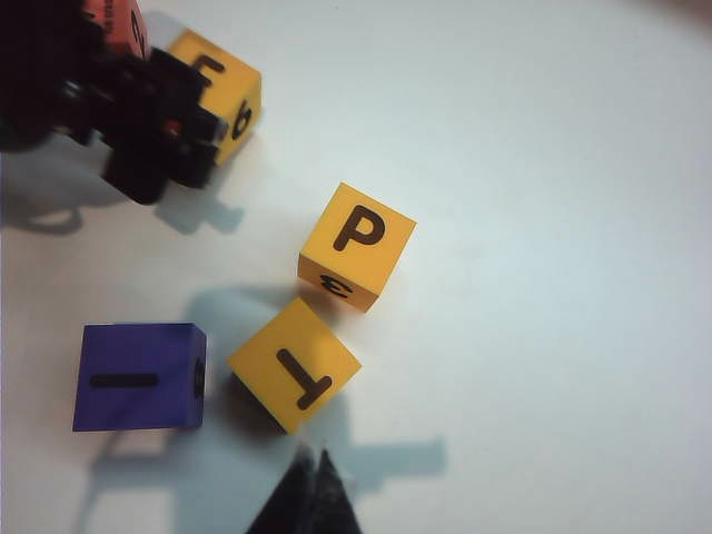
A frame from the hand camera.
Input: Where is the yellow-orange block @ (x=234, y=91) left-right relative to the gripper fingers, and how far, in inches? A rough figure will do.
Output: left: 3 in
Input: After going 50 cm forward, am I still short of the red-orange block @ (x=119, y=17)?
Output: no
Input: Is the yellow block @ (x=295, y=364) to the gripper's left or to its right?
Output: left
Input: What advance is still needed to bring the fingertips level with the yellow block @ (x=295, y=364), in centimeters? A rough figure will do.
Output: about 13 cm
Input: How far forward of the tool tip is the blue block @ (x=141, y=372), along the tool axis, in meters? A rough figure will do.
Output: about 0.12 m
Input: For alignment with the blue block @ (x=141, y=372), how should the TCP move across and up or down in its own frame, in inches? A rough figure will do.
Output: left: 4 in and down: 4 in
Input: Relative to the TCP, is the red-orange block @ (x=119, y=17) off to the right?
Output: no
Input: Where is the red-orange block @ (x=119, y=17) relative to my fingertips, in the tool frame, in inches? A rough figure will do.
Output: left: 5 in, up: 2 in and forward: 10 in
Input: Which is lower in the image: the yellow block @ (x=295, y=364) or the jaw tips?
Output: the jaw tips
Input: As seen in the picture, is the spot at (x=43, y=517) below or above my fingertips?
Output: below
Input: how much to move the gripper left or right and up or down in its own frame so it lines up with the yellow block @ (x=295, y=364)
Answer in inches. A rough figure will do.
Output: left: 1 in and down: 4 in
